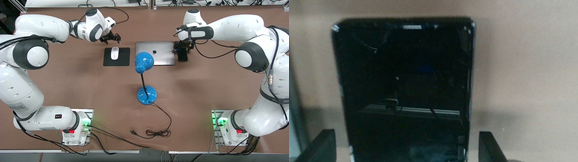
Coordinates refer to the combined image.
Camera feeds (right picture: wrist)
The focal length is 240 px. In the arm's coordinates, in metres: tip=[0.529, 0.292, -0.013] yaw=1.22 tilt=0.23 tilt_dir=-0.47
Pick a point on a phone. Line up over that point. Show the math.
Phone: at (405, 104)
Where the gripper would land: (410, 136)
Gap right in the image ≈ 0.001 m
Gap up in the image ≈ 0.040 m
Image right, in the arm's axes = (cos(yaw), sin(yaw)) = (cos(1.22), sin(1.22)) = (0.344, 0.939)
Image up, in the arm's axes = (-sin(yaw), cos(yaw)) = (-0.939, 0.344)
Move = gap right * image right + gap up * image up = 0.001 * (0.344, 0.939) + 0.040 * (-0.939, 0.344) = (-0.037, 0.015) m
New position = tip + move = (0.529, 0.292) + (-0.037, 0.015) = (0.492, 0.307) m
Length of the move = sqrt((-0.037)^2 + 0.015^2) = 0.040 m
Lined up before moving (within 0.02 m)? 0.040 >= 0.02, so no
